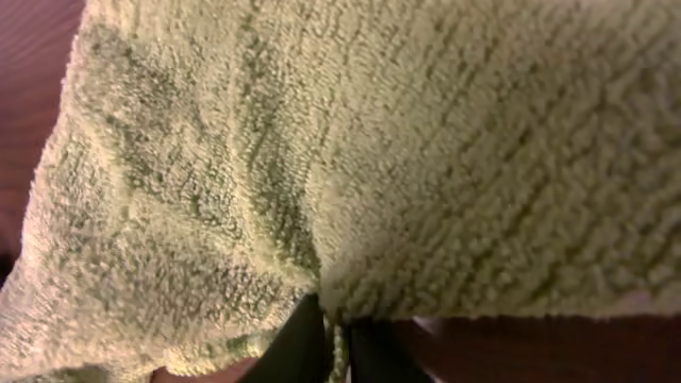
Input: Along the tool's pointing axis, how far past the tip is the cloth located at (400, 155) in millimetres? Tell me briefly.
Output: Around 7 mm to go.
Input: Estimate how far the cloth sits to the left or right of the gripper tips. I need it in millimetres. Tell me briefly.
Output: 15 mm right, approximately.
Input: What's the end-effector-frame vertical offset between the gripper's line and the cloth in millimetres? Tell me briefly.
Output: The cloth is 44 mm up.
